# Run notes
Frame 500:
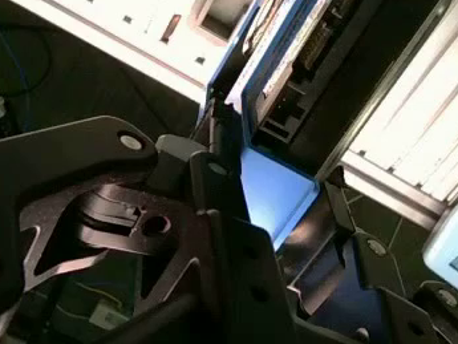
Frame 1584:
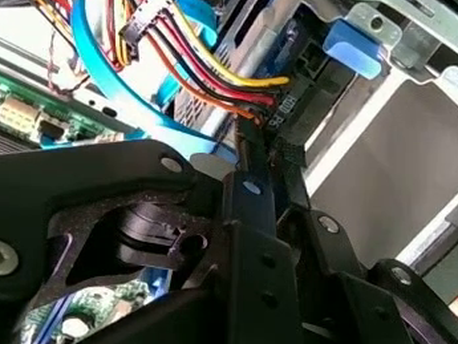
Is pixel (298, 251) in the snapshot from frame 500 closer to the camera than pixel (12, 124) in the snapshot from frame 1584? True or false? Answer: True
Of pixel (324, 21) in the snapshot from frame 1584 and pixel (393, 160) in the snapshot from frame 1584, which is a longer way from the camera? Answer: pixel (393, 160) in the snapshot from frame 1584
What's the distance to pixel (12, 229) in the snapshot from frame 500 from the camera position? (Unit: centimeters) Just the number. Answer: 7.5
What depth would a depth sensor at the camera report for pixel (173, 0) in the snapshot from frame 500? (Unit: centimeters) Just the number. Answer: 49.9
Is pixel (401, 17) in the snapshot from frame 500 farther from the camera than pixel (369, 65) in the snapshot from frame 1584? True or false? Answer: False
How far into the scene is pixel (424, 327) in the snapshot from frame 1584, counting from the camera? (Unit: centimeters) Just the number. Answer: 10.7
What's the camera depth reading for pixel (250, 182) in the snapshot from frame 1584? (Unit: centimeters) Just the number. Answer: 12.6
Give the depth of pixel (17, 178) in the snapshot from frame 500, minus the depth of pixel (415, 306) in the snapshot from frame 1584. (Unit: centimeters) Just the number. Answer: -2.5
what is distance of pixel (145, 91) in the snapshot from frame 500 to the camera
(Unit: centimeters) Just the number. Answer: 139.6
